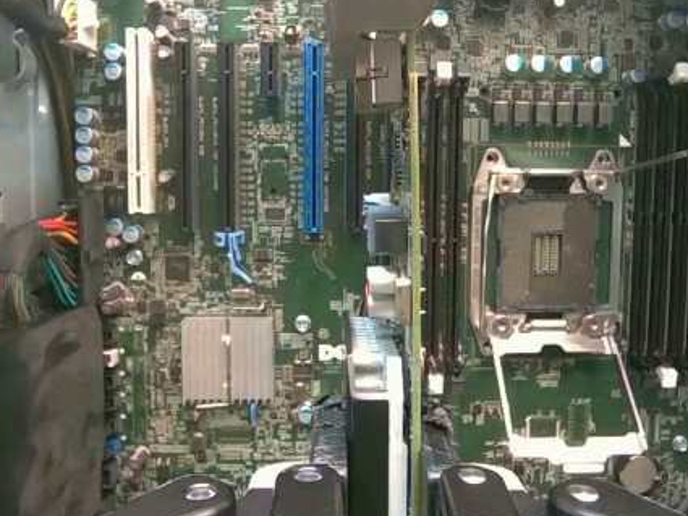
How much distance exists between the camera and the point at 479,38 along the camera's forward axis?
30.4 cm

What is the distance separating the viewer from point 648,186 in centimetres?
31.4

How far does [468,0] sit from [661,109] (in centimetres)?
10.9

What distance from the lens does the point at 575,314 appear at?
318 mm

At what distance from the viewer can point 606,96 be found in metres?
0.309

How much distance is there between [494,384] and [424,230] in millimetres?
86

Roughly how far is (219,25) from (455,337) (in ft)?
0.627

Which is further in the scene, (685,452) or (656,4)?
(685,452)

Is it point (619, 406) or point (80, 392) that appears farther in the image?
point (619, 406)

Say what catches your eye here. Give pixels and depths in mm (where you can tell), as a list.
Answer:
- gpu (379, 403)
- motherboard (253, 160): 309 mm

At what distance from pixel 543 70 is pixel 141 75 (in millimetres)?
192

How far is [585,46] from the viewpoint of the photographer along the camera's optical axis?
306mm

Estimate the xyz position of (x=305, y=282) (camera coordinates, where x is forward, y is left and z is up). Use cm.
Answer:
(31.6, 1.9, -1.2)

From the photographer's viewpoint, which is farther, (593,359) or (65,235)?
(593,359)

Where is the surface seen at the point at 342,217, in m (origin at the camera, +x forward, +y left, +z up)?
(0.313, 0.001, 0.020)

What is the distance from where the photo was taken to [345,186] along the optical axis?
1.018 feet

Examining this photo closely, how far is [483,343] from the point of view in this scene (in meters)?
0.319

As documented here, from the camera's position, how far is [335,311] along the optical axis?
319mm
